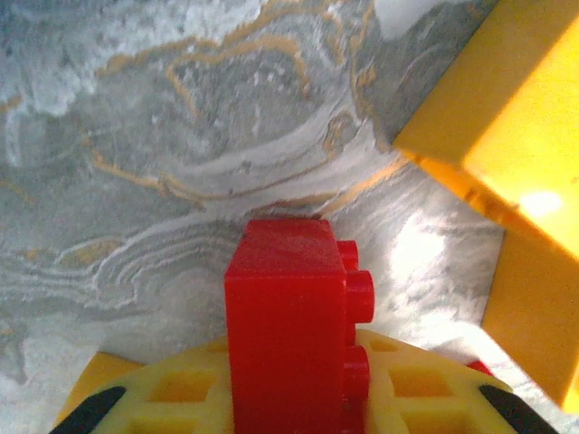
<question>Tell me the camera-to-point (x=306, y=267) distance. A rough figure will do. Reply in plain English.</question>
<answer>I'd say 6 cm.</answer>
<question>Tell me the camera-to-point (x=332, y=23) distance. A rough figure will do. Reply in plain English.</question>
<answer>I'd say 7 cm.</answer>
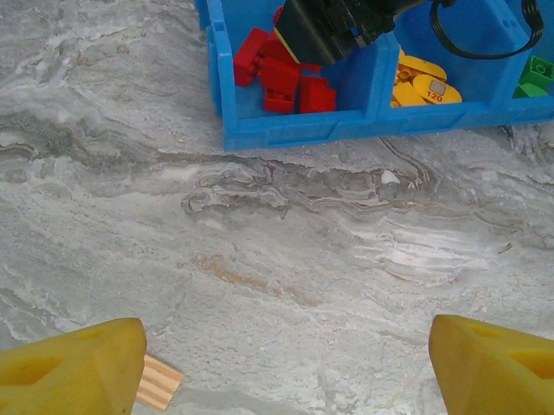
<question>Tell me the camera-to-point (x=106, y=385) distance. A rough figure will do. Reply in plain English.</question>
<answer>I'd say 8 cm.</answer>
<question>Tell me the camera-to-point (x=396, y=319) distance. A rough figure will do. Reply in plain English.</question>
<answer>I'd say 32 cm.</answer>
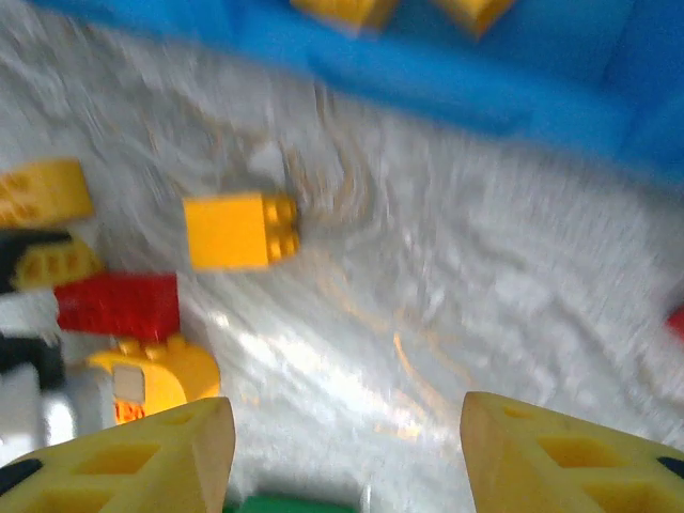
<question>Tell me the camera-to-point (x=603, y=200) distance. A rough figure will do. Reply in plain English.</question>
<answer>I'd say 17 cm.</answer>
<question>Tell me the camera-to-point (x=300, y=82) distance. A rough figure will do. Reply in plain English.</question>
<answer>I'd say 20 cm.</answer>
